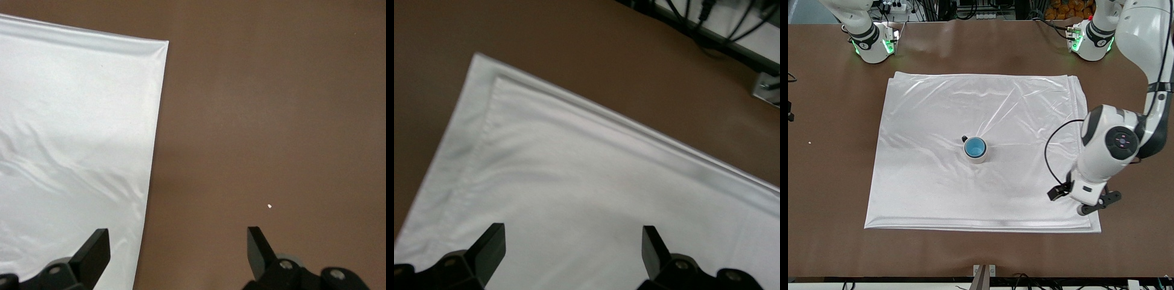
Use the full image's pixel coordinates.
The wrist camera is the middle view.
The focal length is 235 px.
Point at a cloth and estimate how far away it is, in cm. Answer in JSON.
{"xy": [592, 194], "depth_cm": 34.9}
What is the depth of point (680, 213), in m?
0.365
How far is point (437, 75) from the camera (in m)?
0.321
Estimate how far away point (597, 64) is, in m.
0.345
